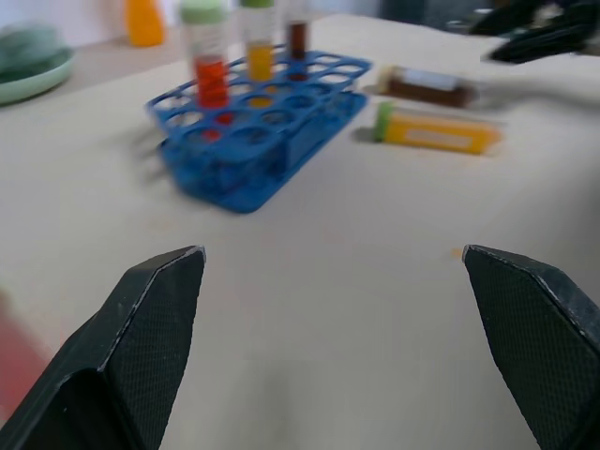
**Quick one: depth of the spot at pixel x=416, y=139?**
34.1 cm

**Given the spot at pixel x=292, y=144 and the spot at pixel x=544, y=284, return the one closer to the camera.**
The spot at pixel x=544, y=284

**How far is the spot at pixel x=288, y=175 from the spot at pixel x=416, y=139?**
13.1 cm

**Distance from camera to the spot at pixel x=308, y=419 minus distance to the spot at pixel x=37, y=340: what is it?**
-2.8 cm

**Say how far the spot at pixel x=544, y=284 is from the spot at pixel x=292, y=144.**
24.2 cm

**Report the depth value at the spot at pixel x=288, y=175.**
29.8 cm

